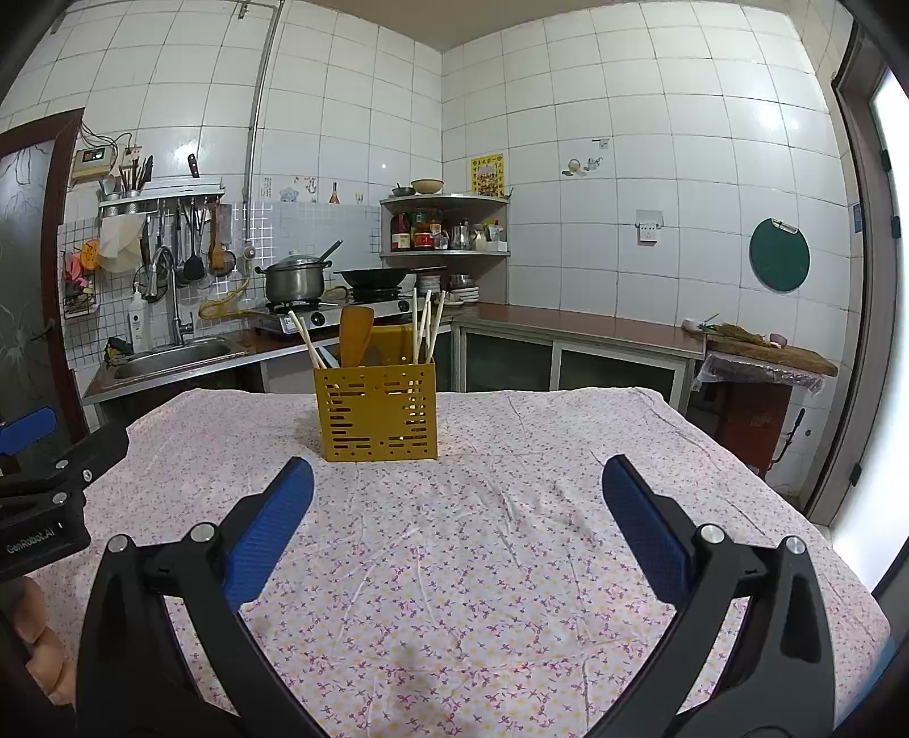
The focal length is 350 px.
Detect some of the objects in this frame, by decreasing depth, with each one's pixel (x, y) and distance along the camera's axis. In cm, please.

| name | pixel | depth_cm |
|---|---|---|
| metal kettle | [463, 237] | 187.8 |
| yellow bowl | [429, 186] | 175.7 |
| black frying pan | [388, 278] | 152.6 |
| silver cooking pot | [296, 277] | 119.9 |
| gas stove | [271, 318] | 113.8 |
| metal sink | [194, 354] | 100.2 |
| wooden spatula | [356, 324] | 46.1 |
| yellow utensil holder | [382, 412] | 43.0 |

